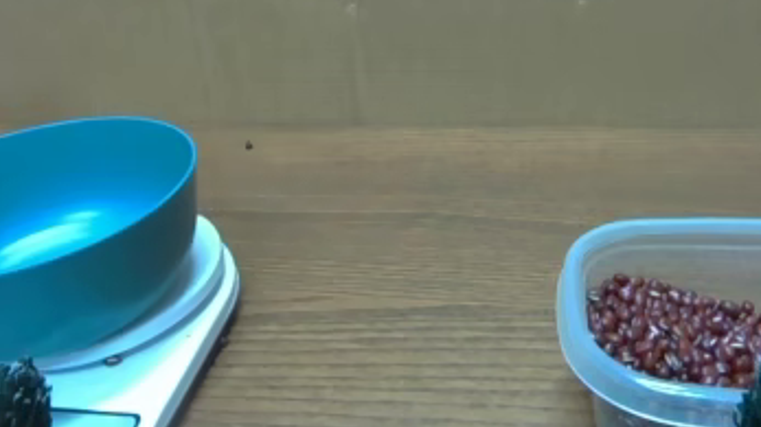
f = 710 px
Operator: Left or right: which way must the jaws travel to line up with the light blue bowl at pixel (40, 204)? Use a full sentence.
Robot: With respect to the fingers, the light blue bowl at pixel (40, 204) is located on the left.
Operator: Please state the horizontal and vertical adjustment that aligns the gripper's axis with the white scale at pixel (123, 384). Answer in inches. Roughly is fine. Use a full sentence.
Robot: To center the white scale at pixel (123, 384) on the tool axis, the gripper moves 5 in to the left and 7 in down.
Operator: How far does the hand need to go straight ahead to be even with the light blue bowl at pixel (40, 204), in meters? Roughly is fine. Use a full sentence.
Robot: The axial distance from the jaws to the light blue bowl at pixel (40, 204) is 0.30 m.
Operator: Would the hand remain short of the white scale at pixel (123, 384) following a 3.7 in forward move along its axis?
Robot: Yes.
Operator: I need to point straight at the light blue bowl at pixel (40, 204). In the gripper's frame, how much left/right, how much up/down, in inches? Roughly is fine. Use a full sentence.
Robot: To center the light blue bowl at pixel (40, 204) on the tool axis, the gripper moves 9 in to the left and 6 in down.
